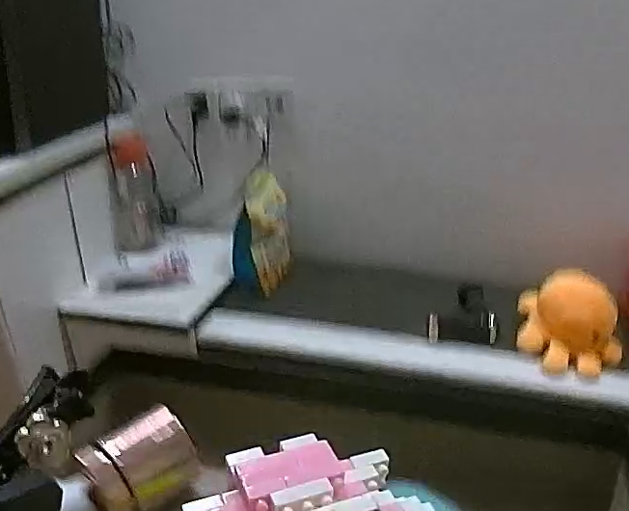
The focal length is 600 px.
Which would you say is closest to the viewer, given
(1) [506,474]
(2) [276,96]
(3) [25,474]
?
(3) [25,474]

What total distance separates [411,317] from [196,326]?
0.390m

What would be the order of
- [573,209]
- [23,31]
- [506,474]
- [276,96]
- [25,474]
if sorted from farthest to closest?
[276,96]
[573,209]
[23,31]
[506,474]
[25,474]

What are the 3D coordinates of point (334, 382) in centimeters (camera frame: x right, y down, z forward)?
(1.0, 6.1, 28.4)

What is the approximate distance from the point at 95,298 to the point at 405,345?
0.601 meters

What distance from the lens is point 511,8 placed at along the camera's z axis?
3.362ft

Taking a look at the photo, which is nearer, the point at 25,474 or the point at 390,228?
the point at 25,474

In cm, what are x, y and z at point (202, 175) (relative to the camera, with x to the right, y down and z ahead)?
(-25.1, -18.6, 132.8)

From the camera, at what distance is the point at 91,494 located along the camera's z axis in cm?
22.8

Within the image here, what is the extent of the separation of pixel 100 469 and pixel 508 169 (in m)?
1.061

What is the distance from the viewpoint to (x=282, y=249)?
48.40 inches

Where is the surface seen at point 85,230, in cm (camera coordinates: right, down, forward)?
(-47.0, -6.8, 117.2)

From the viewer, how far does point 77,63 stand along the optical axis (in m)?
1.135

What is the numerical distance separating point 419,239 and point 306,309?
0.304 metres

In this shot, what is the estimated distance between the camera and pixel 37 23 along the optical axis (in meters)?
1.012

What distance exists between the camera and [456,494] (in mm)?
270

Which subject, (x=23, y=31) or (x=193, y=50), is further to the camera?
(x=193, y=50)

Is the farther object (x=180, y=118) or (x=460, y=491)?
(x=180, y=118)

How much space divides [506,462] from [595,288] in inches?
29.67

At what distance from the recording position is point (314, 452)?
0.115 meters

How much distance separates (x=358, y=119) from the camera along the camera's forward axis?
3.927 ft

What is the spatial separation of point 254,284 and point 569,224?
25.61 inches

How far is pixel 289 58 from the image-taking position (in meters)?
1.187
